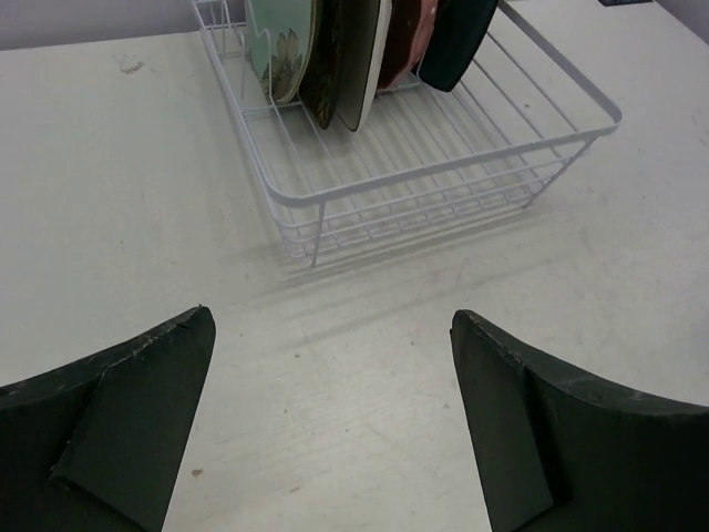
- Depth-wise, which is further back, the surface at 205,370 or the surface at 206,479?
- the surface at 206,479
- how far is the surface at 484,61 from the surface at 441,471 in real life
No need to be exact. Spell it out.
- fifty-one centimetres
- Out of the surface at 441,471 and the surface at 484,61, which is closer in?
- the surface at 441,471
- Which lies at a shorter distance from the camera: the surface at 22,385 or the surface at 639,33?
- the surface at 22,385
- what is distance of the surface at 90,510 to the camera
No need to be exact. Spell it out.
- eight centimetres
